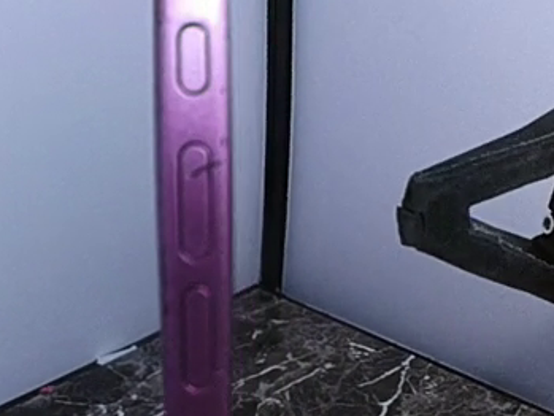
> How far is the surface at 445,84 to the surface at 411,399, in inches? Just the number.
16.3
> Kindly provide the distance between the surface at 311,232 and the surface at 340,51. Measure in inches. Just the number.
12.1
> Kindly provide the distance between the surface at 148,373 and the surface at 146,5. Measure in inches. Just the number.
18.8
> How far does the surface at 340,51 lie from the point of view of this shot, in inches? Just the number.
31.9
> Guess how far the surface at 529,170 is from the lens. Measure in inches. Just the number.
4.7
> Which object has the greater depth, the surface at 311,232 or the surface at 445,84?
surface at 311,232
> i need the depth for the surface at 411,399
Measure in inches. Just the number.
25.6
